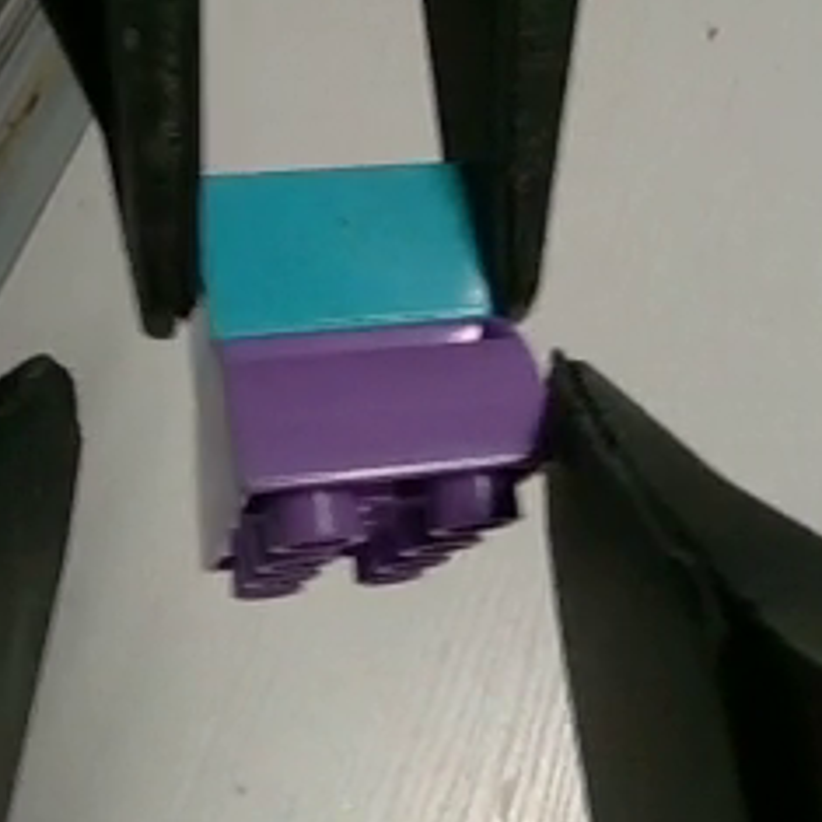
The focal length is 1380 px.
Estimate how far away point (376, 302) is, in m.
0.15
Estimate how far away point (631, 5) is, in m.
0.55
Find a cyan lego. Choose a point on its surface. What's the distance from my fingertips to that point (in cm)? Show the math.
Where the fingertips would meet: at (306, 393), depth: about 14.9 cm
Cyan lego: at (306, 246), depth: about 14.9 cm
Forward = object depth - fingertip depth = 14.9 - 14.9 = 0.0 cm
Right of the fingertips: about 0.0 cm
Down from the fingertips: about -1.6 cm
Straight-line distance = sqrt(forward^2 + right^2 + down^2) = sqrt(0.0^2 + 0.0^2 + (-1.6)^2) = 1.6 cm
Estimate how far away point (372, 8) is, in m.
0.54
